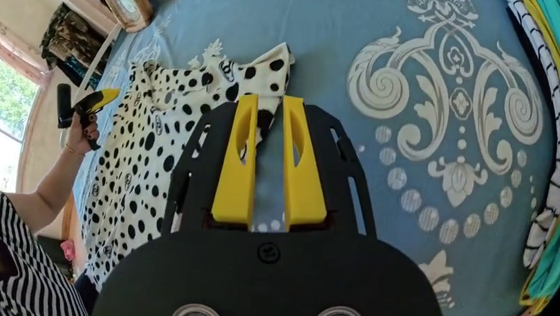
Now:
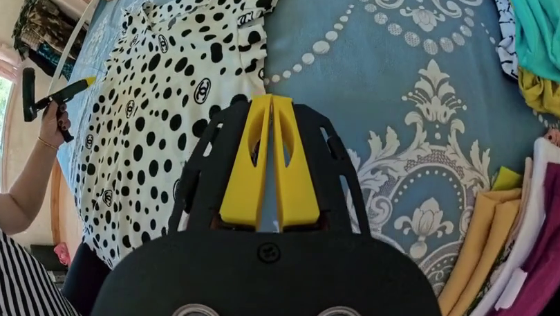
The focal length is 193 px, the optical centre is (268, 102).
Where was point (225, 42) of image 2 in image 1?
hidden
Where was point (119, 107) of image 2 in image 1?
[119, 175]
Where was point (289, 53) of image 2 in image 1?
[270, 203]
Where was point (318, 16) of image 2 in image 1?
hidden
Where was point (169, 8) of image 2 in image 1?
[167, 78]
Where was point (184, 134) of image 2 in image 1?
hidden
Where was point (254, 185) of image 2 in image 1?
moved
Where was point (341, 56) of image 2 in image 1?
hidden
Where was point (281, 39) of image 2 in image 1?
[265, 179]
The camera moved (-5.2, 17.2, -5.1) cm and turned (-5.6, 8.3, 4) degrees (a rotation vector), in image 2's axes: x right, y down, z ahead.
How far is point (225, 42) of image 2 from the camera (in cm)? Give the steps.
Match in image 1: hidden, so can't triangulate
Depth by eye ≈ 31.5 cm
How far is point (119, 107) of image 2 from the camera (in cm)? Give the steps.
Match in image 1: (119, 175)
Lens distortion: too large to triangulate
Depth by eye ≈ 41.2 cm
